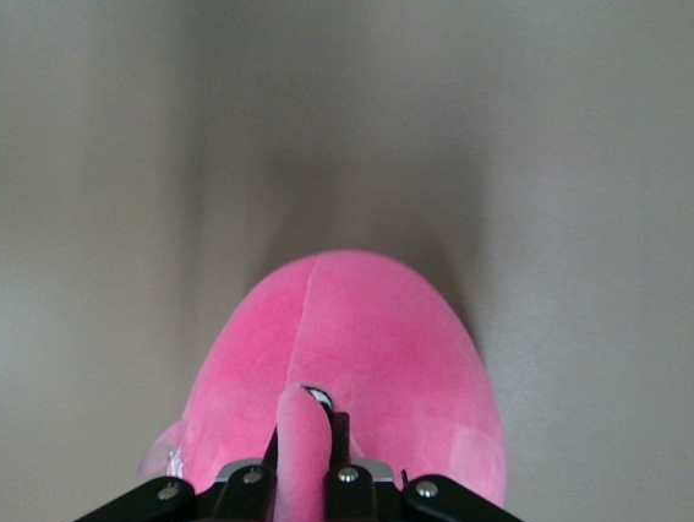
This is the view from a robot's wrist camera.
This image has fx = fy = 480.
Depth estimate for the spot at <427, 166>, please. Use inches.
It's about 11.6 in away.

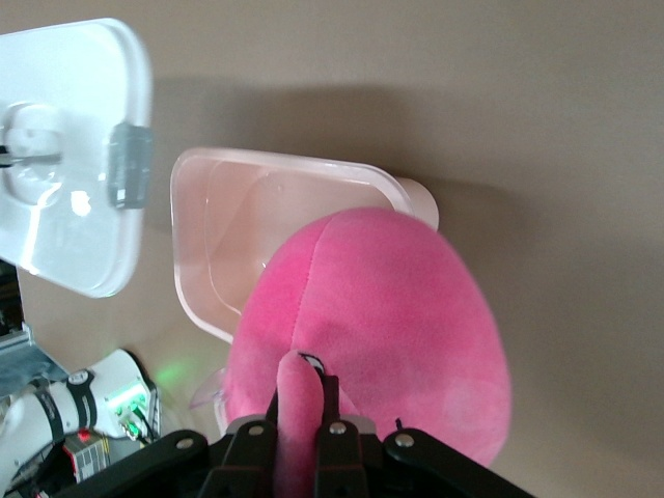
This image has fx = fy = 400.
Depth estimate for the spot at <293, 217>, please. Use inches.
It's about 22.8 in away.

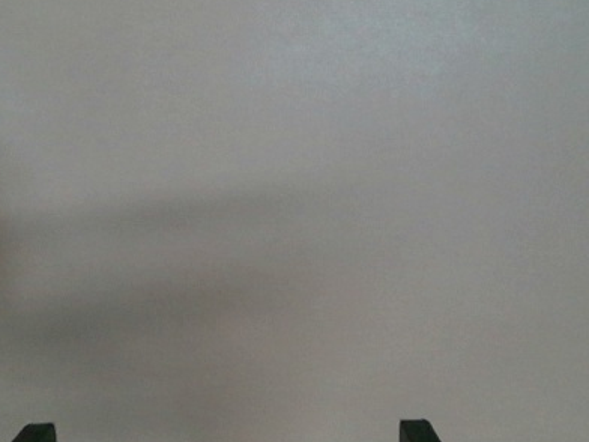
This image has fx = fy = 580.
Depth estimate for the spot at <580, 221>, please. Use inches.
It's about 24.0 in away.

